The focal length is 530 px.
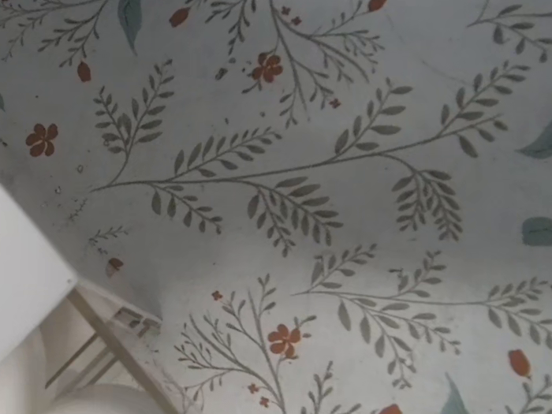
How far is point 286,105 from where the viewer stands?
0.261m

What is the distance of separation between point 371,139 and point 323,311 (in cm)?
7.1

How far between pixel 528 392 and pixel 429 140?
0.100 meters

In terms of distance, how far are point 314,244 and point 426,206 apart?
4.6cm

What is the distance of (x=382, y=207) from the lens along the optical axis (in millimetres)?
254

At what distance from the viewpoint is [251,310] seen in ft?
0.780

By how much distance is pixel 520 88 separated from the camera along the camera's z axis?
270 mm

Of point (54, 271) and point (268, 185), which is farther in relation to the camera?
point (268, 185)

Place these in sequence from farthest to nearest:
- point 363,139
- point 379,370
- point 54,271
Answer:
point 363,139 → point 379,370 → point 54,271

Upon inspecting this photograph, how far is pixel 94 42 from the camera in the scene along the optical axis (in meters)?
0.260

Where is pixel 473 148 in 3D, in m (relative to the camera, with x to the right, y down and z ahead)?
(0.074, -0.020, 0.263)

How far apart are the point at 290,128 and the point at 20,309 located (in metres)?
0.182

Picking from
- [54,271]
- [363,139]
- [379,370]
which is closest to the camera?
[54,271]

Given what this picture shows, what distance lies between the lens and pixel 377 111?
263 millimetres

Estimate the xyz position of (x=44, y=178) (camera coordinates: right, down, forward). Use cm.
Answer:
(-11.0, -1.5, 24.2)

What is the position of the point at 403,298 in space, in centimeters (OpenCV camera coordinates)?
(4.8, 3.6, 24.6)

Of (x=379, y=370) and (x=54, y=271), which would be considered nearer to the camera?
(x=54, y=271)

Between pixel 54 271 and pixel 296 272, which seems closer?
pixel 54 271

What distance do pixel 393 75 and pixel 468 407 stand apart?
0.132m

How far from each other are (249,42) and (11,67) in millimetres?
116

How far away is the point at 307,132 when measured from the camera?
0.259m

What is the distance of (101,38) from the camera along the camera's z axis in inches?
10.26

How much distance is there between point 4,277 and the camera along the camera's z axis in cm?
9.1
